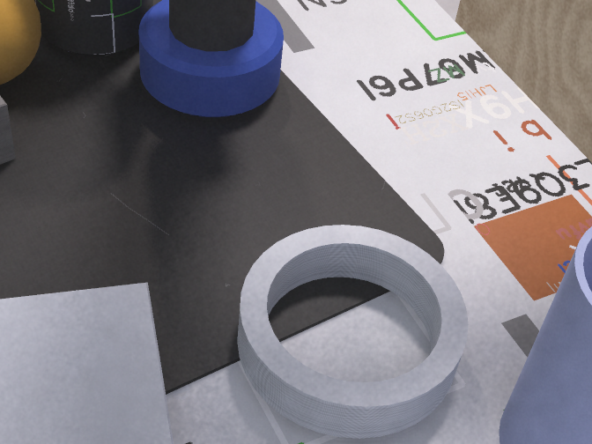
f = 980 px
Q: Using depth, how far is the surface at 107,410 from the surface at 336,228? Round it.
A: roughly 14 centimetres
Q: please estimate depth for the surface at 107,402
Round it.
A: roughly 38 centimetres
Q: I wonder if the surface at 216,50 is further away from the camera than the surface at 184,369. (yes/no)
A: yes
Q: Which would the camera see as farther away: the surface at 107,410 or the surface at 62,151?
A: the surface at 62,151
Q: Check whether the distance from the camera to the surface at 307,422 exceeds 97 centimetres. (yes/no)
A: no
Q: How far off is the surface at 336,228 from whoever took this picture? Round it.
A: roughly 46 centimetres
